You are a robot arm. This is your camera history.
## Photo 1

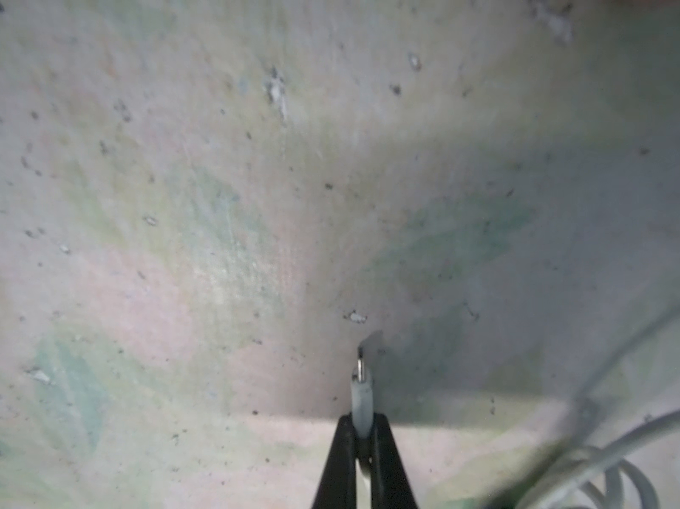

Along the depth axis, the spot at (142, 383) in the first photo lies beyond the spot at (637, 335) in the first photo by 2.4 centimetres.
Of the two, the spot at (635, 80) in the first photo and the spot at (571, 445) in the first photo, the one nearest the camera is the spot at (635, 80) in the first photo.
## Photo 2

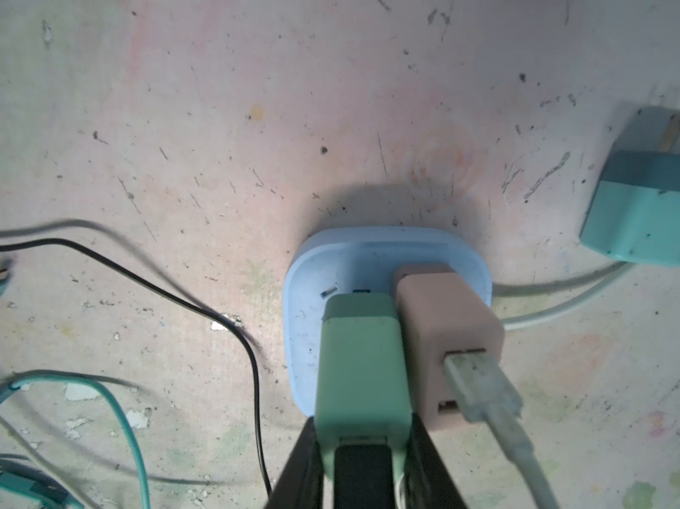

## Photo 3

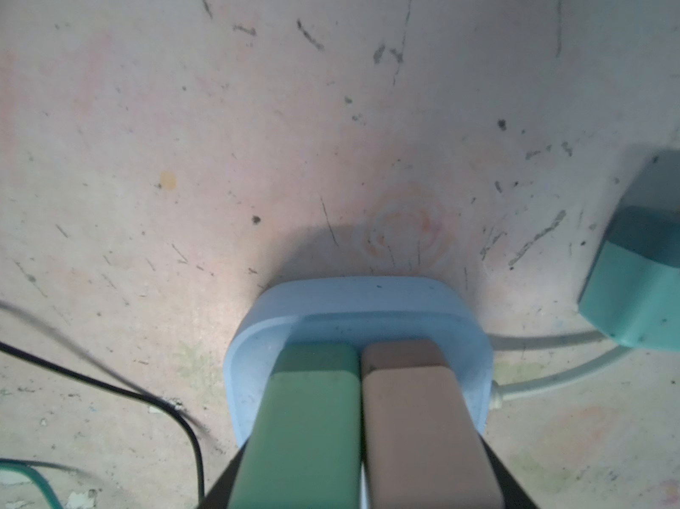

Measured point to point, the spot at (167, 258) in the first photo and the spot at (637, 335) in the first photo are 13.5 centimetres apart.
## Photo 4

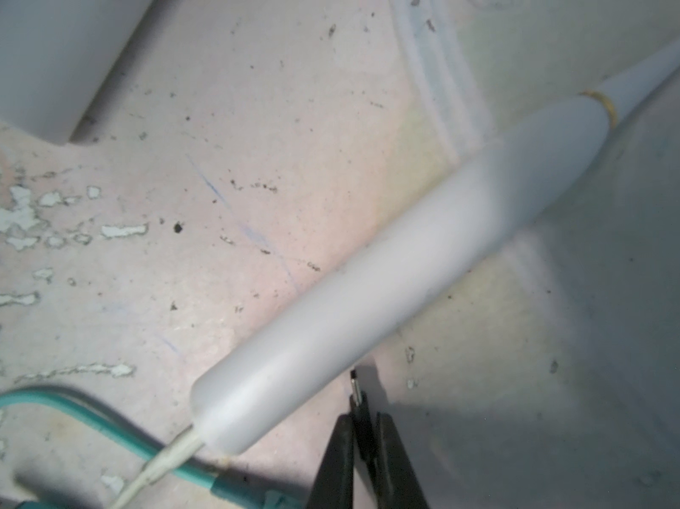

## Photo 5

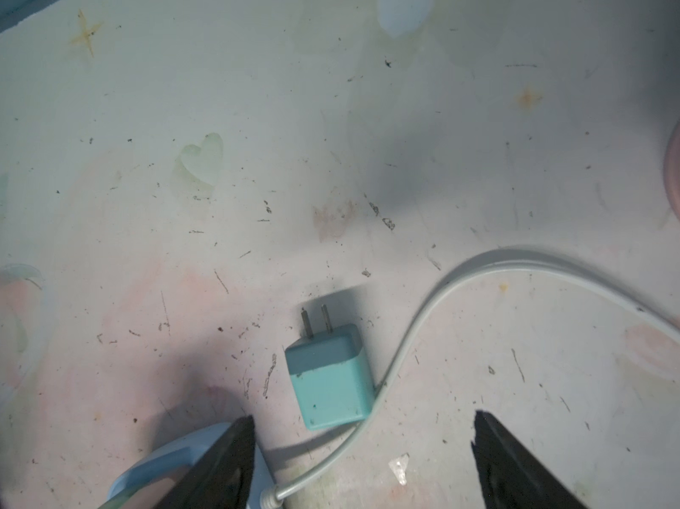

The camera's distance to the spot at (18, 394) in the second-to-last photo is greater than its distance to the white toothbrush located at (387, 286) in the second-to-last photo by 2.6 centimetres.
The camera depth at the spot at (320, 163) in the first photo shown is 7.0 centimetres.
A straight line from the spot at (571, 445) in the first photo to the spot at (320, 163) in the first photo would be 11.9 centimetres long.
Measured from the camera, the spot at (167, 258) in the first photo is 8.3 centimetres away.
